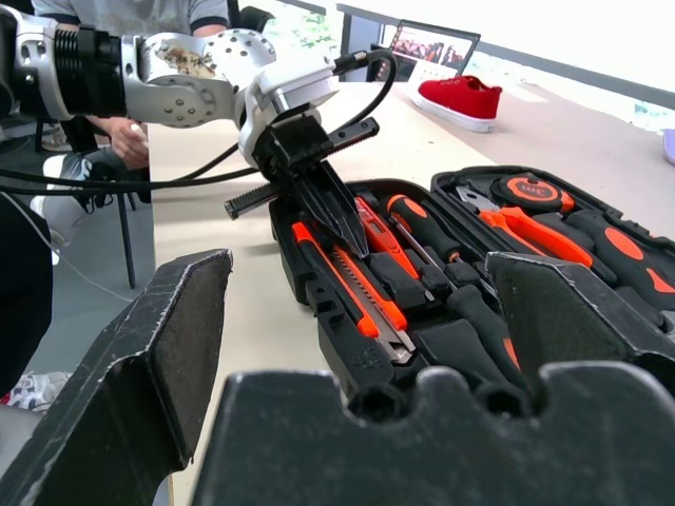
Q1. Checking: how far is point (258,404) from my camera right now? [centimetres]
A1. ~4.8 centimetres.

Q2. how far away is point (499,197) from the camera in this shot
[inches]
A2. ~14.4 inches.

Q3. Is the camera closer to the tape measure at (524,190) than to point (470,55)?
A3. Yes.

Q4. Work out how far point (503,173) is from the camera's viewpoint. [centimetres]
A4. ~40.9 centimetres.

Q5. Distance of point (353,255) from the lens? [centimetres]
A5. ~27.6 centimetres.

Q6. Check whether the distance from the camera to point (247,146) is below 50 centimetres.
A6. Yes.

